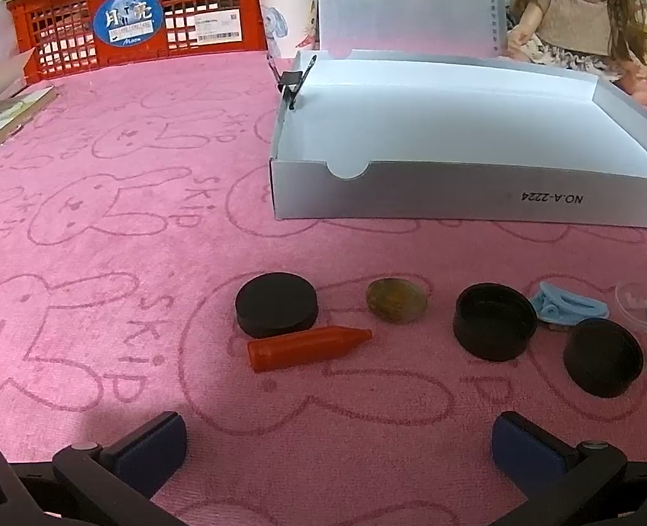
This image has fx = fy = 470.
Query: How far is the surface at (599, 275) from me, looking through this camera in mm?
Result: It's about 209mm away.
Query: Checking: how far is the surface at (464, 13) from my camera right now in mm?
Result: Its depth is about 485mm.
Query: Could you estimate how far the surface at (236, 403) is from the camera in mm?
Result: Roughly 162mm.
Query: distance camera the surface at (371, 113)
Use mm.
Result: Looks like 352mm.
Query: Quick one: depth of the surface at (137, 414) in mm?
Result: Estimated at 158mm.
Query: please estimate depth for the surface at (57, 434)
Use mm.
Result: Its depth is about 150mm.
Query: At what distance from the camera does the surface at (589, 118) appear in mm?
Result: 368mm from the camera.
Query: What is the true 3D distance from the surface at (371, 113) to the surface at (236, 403) in mm?
Result: Roughly 261mm in a straight line.
